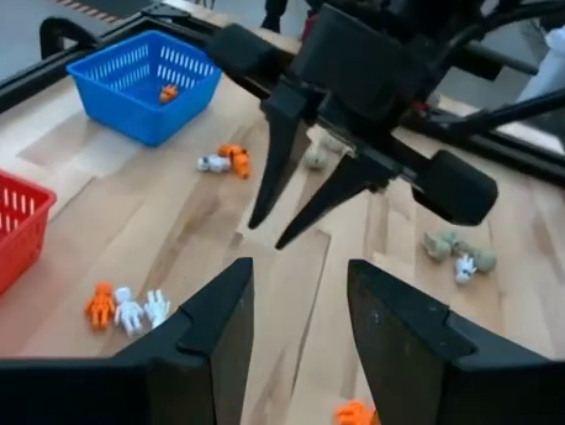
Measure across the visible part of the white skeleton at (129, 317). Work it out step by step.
Real size ≈ 3.4 cm
Edge pixels: (128, 288), (130, 335)
Apparent size = √((130 − 128)² + (335 − 288)²) = 47 px
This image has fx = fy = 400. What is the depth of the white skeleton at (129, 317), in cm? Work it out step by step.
Depth = focal length × real size / apparent size = 400 × 3.4 / 47 = 28.9 cm
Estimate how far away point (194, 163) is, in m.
0.425
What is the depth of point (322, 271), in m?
0.362
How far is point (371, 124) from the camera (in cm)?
22.8
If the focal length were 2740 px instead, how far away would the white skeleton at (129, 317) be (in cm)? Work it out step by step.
Depth = focal length × real size / apparent size = 2740 × 3.4 / 47 = 198.2 cm
